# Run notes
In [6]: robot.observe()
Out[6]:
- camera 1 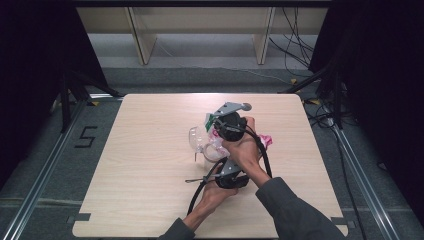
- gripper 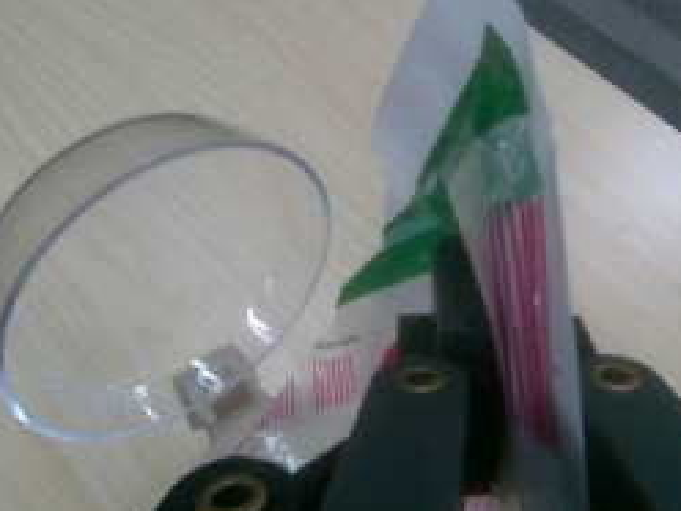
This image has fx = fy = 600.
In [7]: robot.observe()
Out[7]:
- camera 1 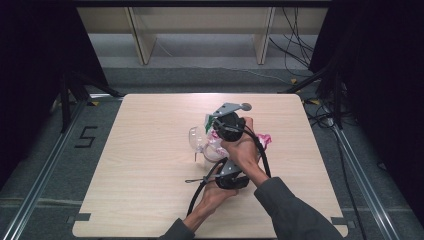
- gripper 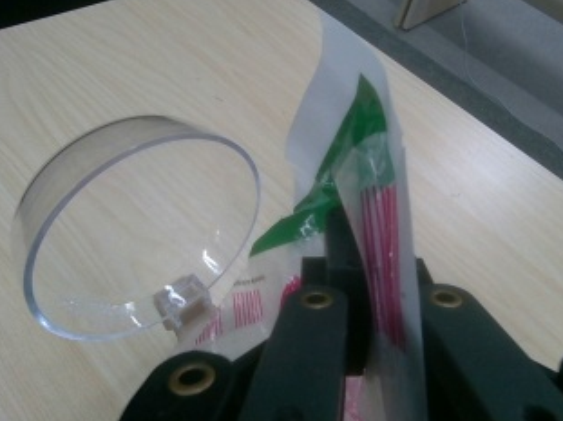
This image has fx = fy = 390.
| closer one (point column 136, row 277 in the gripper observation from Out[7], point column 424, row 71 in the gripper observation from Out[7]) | point column 136, row 277 in the gripper observation from Out[7] |
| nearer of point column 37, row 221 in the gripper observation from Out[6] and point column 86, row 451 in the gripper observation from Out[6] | point column 37, row 221 in the gripper observation from Out[6] |
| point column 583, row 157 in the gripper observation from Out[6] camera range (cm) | 37.3 |
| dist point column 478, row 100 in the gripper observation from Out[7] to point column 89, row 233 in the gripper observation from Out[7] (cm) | 152.3 |
